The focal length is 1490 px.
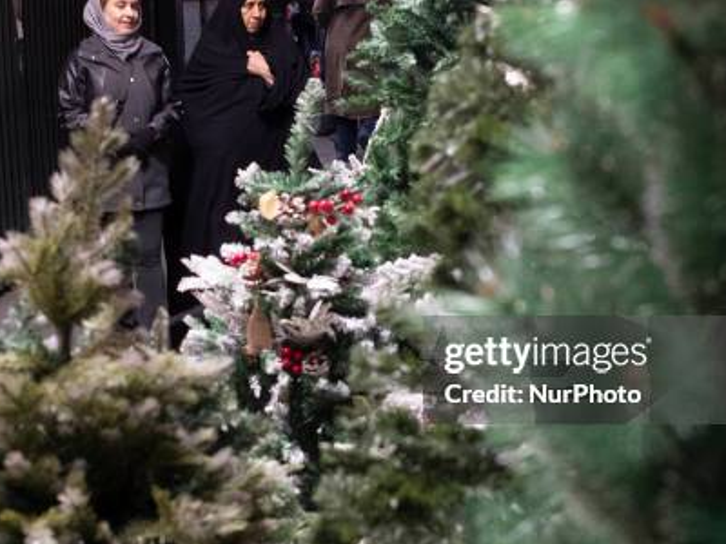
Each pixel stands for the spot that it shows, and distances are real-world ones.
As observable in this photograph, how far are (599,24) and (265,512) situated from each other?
5.41 feet

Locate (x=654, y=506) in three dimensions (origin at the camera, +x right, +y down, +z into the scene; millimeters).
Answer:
(251, 202, 1299)

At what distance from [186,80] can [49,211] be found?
20.2 feet

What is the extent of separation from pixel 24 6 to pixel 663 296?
8944 millimetres

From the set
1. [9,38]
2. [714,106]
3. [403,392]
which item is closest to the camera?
[714,106]

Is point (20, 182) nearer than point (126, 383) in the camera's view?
No

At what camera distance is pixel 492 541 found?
168cm

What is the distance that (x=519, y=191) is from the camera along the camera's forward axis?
4.55 ft

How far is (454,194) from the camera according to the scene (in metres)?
2.02

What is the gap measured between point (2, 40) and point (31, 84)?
536 mm

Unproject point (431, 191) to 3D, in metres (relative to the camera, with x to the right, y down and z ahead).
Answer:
(0.10, -0.12, 2.16)

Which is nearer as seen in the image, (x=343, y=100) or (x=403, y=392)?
(x=403, y=392)

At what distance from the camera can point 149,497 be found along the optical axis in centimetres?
252

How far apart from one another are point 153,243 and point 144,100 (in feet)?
2.50

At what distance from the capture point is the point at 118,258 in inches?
98.6

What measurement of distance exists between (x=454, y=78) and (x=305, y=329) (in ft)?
8.34

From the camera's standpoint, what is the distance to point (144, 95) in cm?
782

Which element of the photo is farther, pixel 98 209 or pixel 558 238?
pixel 98 209

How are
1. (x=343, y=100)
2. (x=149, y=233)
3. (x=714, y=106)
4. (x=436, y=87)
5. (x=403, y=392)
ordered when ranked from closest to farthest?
1. (x=714, y=106)
2. (x=436, y=87)
3. (x=403, y=392)
4. (x=343, y=100)
5. (x=149, y=233)

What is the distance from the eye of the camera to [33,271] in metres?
2.39

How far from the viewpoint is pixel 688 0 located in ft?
3.89

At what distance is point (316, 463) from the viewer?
4613mm

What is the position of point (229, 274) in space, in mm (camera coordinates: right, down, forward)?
(-428, 9, 4781)
